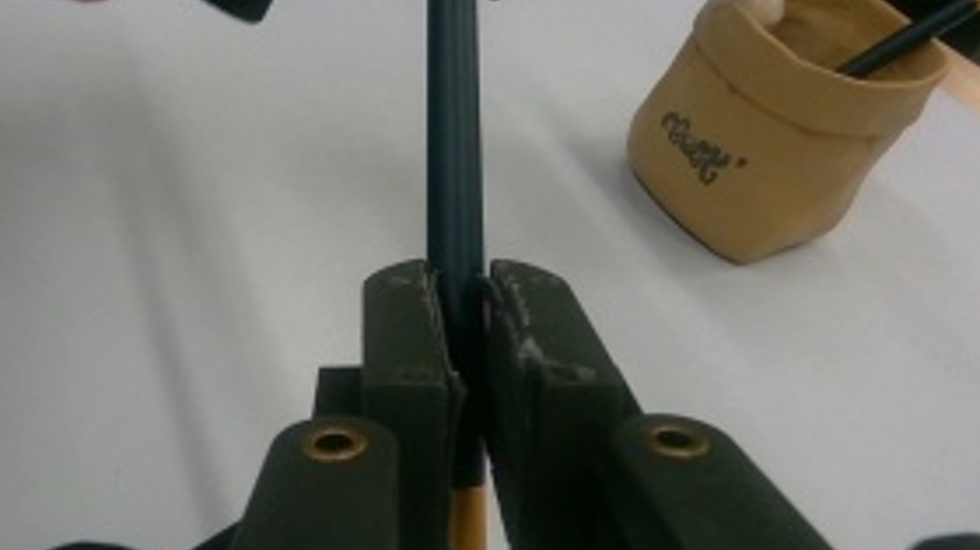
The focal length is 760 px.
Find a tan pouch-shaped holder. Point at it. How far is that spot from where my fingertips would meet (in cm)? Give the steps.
Where the fingertips would meet: pixel (465, 394), depth ≈ 11.2 cm
Tan pouch-shaped holder: pixel (764, 131), depth ≈ 24.5 cm
Ahead = object depth − fingertip depth = 24.5 − 11.2 = 13.3 cm
Right of the fingertips ≈ 10.8 cm
Down from the fingertips ≈ -7.7 cm
Straight-line distance = √(ahead² + right² + down²) = √(13.3² + 10.8² + (-7.7)²) = 18.8 cm
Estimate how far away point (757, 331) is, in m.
0.261
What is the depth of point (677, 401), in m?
0.236
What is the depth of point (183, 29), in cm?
34.1
